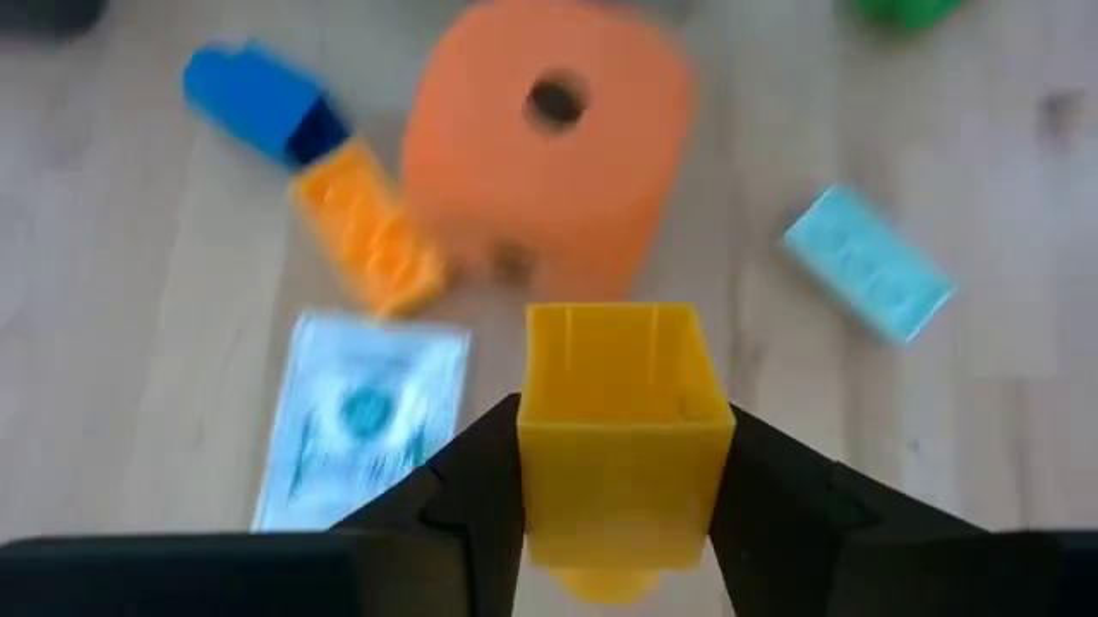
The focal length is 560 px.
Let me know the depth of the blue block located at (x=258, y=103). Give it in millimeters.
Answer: Around 209 millimeters.
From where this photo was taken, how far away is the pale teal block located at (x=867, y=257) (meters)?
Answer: Around 0.22 meters.
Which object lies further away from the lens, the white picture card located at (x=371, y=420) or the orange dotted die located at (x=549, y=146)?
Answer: The white picture card is deeper.
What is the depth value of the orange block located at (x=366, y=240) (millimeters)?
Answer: About 211 millimeters from the camera.
